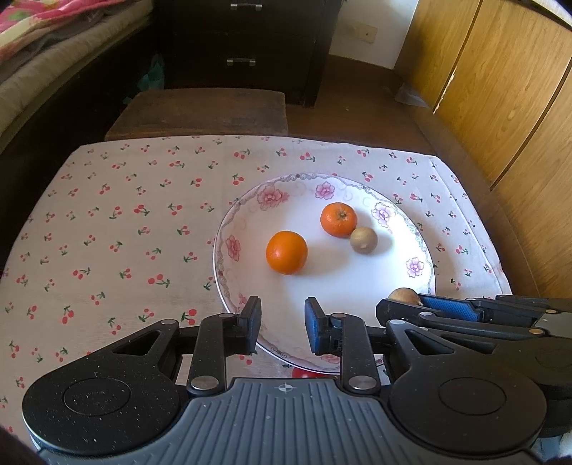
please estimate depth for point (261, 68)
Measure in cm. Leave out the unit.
75.2
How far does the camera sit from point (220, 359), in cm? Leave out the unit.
7.1
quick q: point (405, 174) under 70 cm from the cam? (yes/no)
Yes.
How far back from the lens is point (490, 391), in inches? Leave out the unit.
1.8
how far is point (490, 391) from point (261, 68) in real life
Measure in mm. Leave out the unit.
945
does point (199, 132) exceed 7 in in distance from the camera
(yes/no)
Yes.
